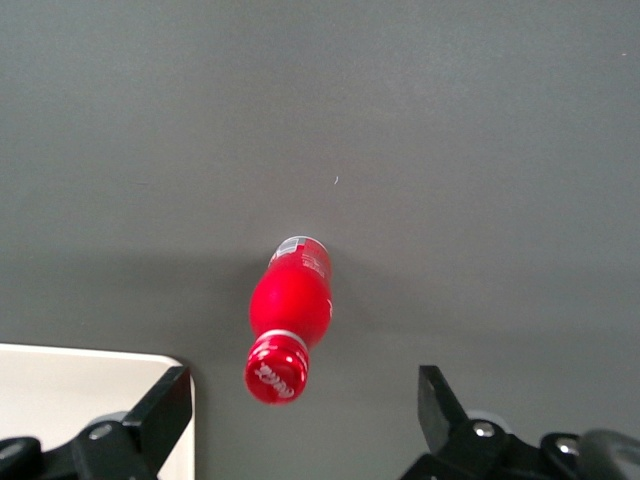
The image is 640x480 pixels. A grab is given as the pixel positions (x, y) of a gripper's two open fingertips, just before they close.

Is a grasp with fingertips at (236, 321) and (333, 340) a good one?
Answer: Yes

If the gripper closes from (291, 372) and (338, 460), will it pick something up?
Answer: No

